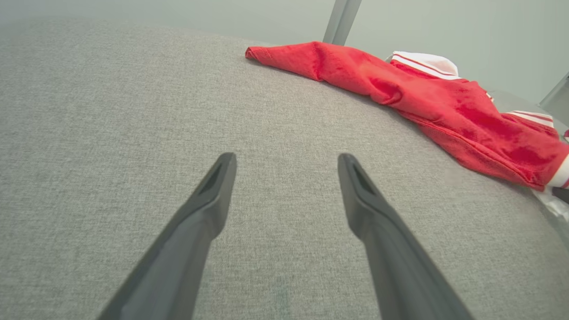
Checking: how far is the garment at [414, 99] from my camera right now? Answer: 12 inches.
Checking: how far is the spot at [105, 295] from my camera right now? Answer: 5 inches.
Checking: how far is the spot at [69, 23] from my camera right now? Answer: 13 inches.
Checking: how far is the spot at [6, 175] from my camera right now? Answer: 6 inches.
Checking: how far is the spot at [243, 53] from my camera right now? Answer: 14 inches.
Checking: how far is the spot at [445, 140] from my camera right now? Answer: 11 inches.
